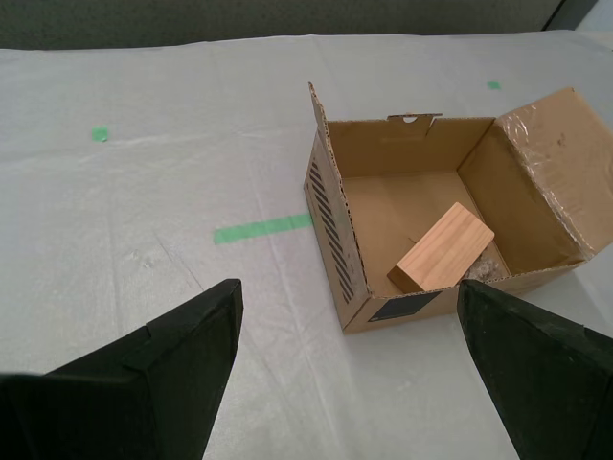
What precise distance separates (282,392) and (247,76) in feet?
1.50

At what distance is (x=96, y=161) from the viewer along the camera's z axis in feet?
1.49

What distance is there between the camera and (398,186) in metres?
0.51

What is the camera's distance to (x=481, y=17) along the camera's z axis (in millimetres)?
950

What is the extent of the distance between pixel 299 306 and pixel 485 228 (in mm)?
235

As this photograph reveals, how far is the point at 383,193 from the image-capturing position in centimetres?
49.8

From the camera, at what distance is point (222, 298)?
8.9 cm

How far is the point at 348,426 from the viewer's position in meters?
0.35

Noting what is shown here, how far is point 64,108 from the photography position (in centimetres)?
48.8

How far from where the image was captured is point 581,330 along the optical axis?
0.238 feet

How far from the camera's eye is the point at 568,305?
0.46 m

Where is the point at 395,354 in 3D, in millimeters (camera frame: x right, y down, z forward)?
(85, 127, 396)

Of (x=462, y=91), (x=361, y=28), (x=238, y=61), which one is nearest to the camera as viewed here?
(x=238, y=61)

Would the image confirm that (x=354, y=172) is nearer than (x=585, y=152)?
No

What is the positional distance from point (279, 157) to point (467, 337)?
437 millimetres

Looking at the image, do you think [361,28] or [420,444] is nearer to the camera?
[420,444]

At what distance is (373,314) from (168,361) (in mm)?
303

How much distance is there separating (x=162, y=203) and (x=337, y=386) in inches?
11.14

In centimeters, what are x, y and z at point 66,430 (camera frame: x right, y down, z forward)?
(-2.8, 2.2, 4.2)

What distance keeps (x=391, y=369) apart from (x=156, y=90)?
481 mm

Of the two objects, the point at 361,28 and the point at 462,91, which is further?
the point at 361,28

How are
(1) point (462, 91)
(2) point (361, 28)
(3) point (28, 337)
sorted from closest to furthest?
(3) point (28, 337)
(1) point (462, 91)
(2) point (361, 28)

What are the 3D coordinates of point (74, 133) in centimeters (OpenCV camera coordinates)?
(-30.3, -12.7, 47.0)
